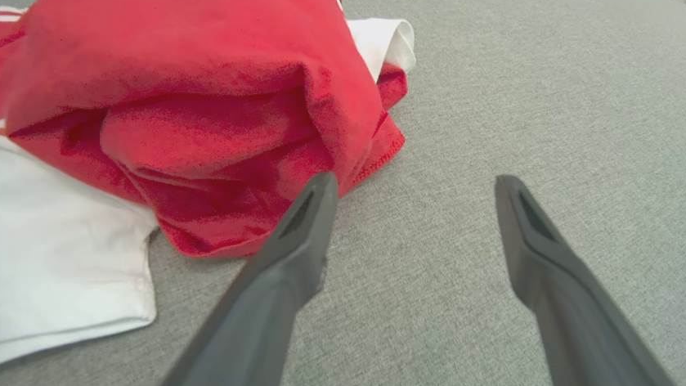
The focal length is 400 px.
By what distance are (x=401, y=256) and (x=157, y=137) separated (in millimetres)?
118

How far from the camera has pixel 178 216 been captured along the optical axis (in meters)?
0.174

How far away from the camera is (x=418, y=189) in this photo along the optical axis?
225 mm

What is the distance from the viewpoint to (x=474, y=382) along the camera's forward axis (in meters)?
0.173

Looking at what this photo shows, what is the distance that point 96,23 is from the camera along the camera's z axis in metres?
0.140

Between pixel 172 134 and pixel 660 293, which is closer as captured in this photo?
pixel 172 134

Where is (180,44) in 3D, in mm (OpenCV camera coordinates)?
(-52, -48, 132)

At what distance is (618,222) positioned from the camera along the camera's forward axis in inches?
9.48

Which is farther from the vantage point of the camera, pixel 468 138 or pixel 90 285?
pixel 468 138

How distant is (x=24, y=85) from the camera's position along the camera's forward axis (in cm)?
15.0

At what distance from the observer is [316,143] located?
0.157 m

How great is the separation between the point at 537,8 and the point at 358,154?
1.316 ft

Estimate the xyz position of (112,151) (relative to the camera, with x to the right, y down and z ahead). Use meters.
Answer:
(-0.079, -0.015, 0.149)

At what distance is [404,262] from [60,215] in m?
0.145

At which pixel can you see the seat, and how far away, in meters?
[612,185], 0.260 meters

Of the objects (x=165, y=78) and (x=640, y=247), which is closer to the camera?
(x=165, y=78)

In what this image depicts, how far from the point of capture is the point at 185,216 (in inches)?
6.89

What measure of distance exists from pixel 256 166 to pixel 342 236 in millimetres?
61
